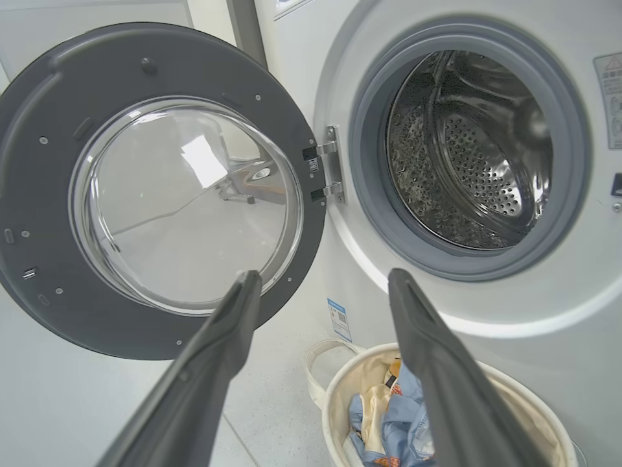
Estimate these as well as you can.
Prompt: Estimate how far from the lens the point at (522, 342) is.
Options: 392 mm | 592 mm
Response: 392 mm

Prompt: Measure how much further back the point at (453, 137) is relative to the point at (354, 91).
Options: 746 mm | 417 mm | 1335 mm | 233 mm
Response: 233 mm

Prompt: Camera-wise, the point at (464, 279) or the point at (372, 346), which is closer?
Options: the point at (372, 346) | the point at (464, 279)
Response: the point at (464, 279)

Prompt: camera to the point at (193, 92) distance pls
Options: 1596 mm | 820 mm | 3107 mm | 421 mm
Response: 421 mm

